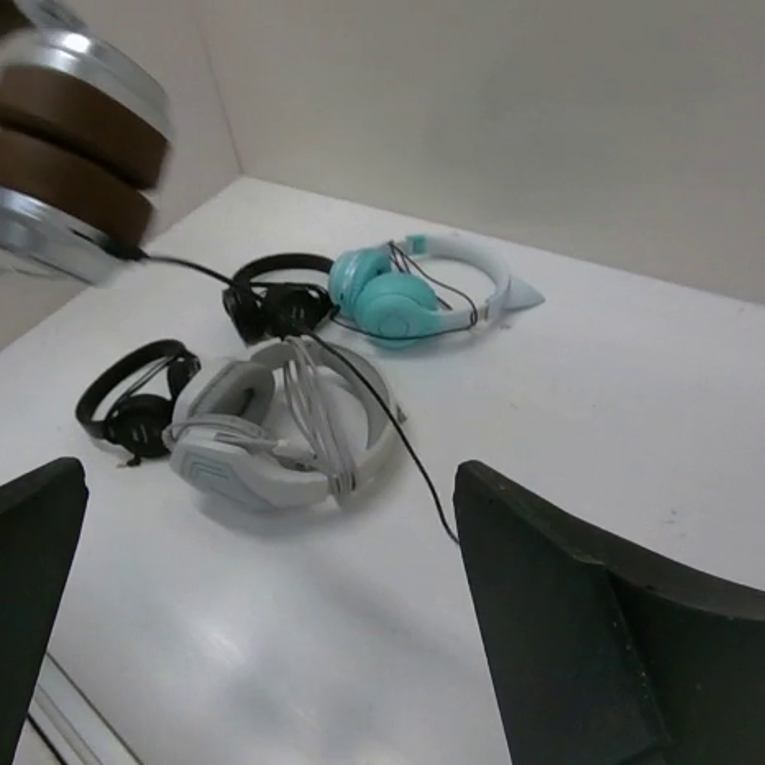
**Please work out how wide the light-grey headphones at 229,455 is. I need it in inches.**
That'd be about 8.4 in.

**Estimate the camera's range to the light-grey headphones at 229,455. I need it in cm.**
That's 55.2 cm.

